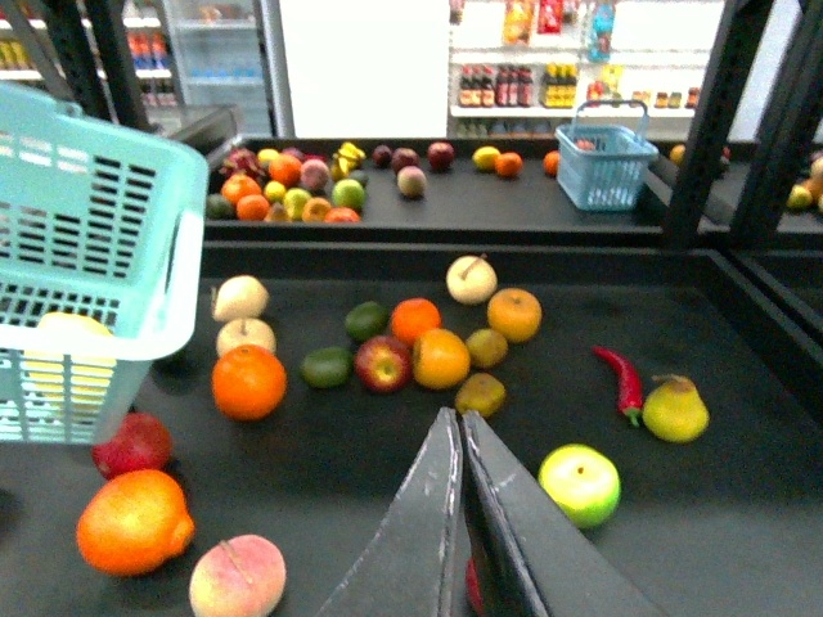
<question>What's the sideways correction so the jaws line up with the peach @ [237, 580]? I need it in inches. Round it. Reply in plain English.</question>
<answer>Measured sideways from the fingers, the position of the peach @ [237, 580] is 7 inches to the left.</answer>
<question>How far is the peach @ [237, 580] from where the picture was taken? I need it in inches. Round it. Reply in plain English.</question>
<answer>Relative to the camera, the peach @ [237, 580] sits at a depth of 18 inches.</answer>
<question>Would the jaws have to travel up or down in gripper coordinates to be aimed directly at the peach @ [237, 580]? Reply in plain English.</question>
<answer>In the gripper's own frame, pointing straight at the peach @ [237, 580] requires the gripper to move down.</answer>
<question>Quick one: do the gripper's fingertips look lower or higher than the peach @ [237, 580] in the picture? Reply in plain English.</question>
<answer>In the picture, the gripper's fingertips appear higher than the peach @ [237, 580].</answer>
